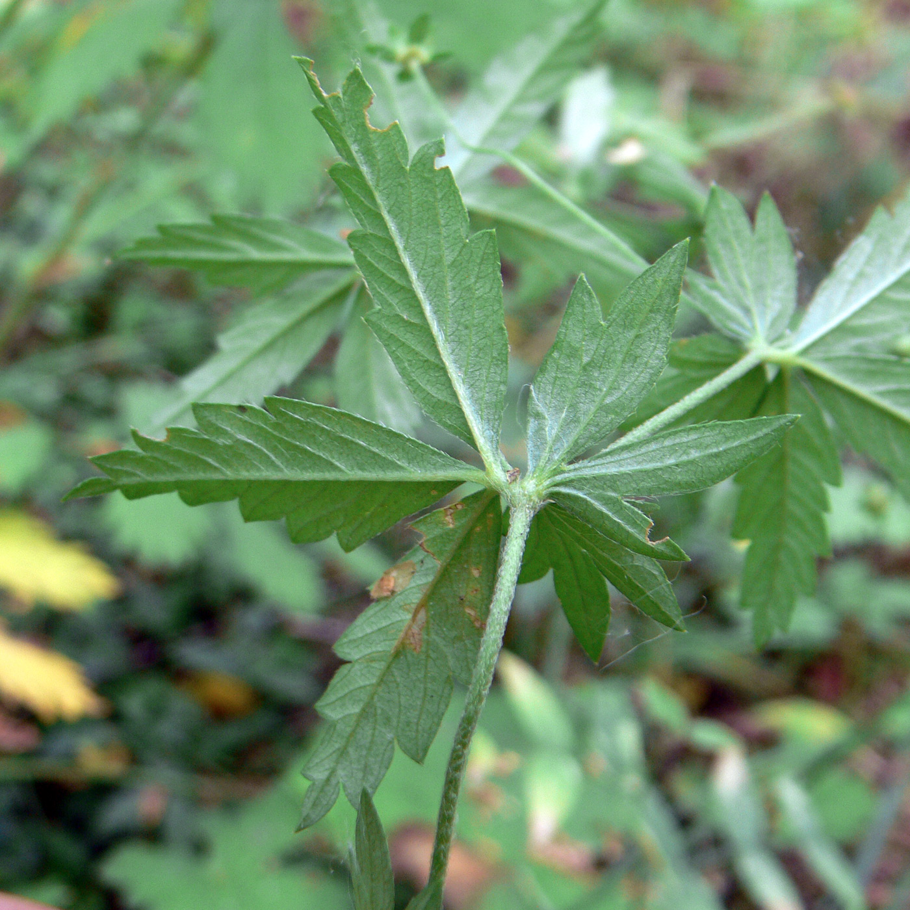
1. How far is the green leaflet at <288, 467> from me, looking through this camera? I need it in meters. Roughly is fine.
I'd say 0.12 m.
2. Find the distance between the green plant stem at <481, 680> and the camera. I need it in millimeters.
The camera is 110 mm from the green plant stem at <481, 680>.
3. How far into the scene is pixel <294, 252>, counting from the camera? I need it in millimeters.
It's roughly 157 mm from the lens.
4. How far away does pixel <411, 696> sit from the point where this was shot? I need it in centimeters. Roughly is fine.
It's about 12 cm away.
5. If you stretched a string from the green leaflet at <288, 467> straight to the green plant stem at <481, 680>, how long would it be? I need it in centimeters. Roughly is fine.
Roughly 3 cm.
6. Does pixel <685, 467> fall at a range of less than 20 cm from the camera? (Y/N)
Y.
